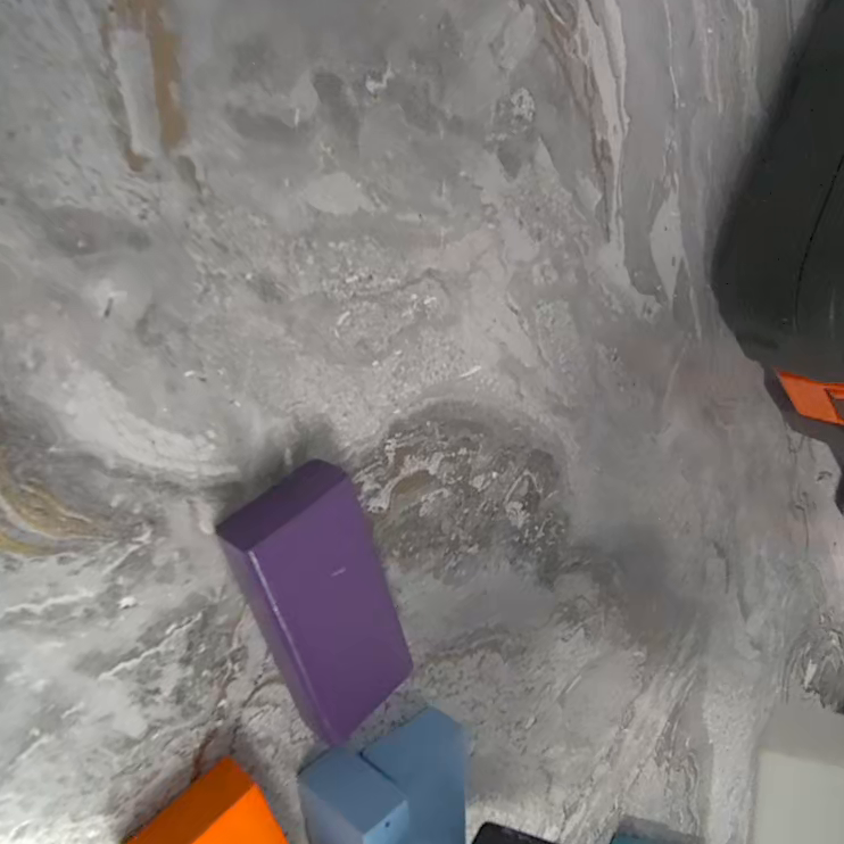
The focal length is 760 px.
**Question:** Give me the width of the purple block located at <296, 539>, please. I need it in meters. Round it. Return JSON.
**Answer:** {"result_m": 0.03}

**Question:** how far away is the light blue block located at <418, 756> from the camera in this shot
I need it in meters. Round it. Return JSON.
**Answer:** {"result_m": 0.22}

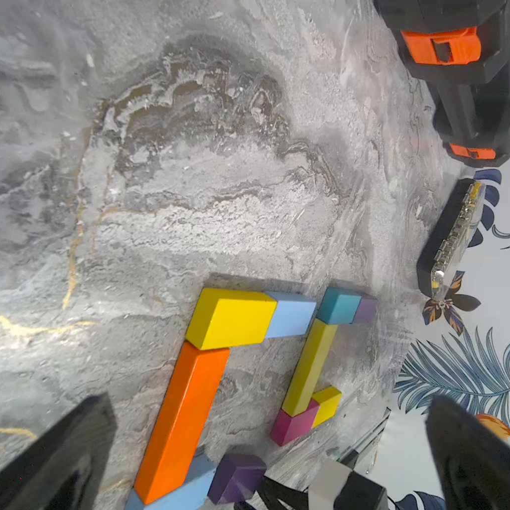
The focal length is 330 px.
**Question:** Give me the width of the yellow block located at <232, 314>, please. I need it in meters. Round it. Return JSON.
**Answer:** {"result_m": 0.03}

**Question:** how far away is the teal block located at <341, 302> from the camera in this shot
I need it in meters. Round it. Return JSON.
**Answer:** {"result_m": 0.32}

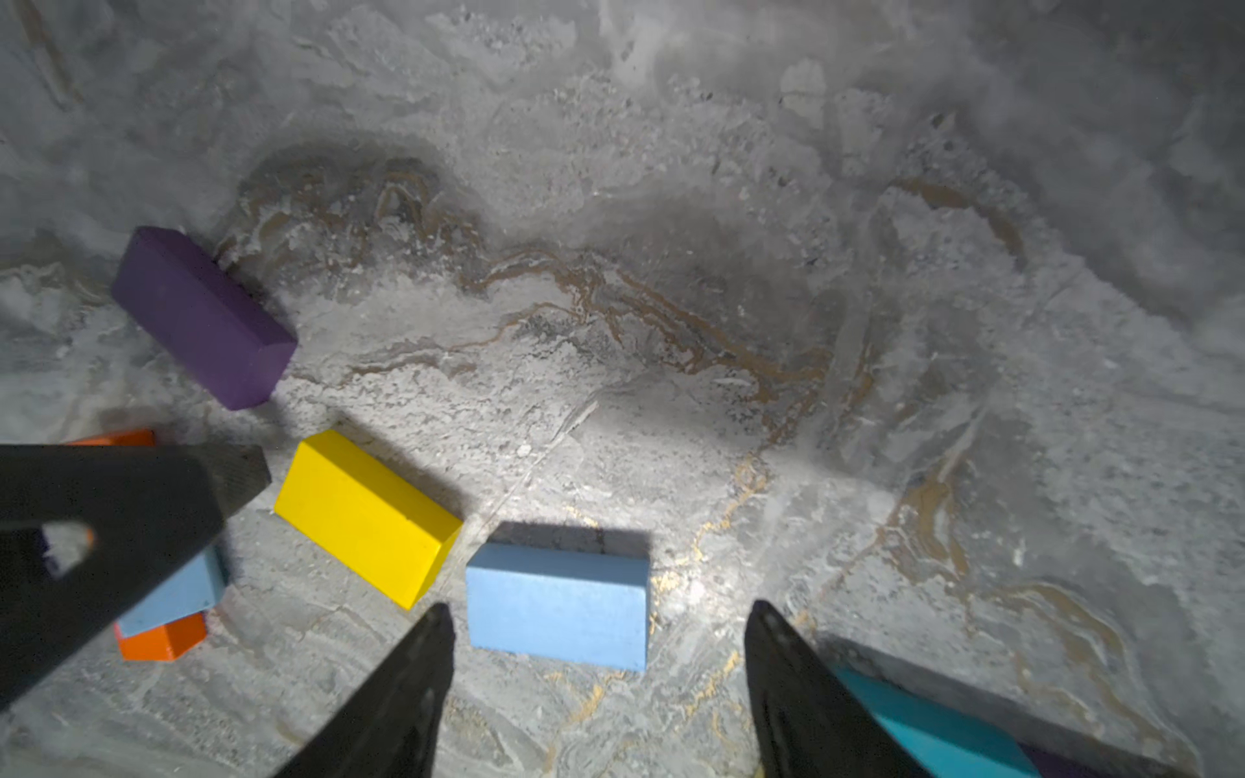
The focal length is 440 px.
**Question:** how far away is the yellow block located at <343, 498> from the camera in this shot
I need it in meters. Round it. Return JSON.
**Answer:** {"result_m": 0.15}

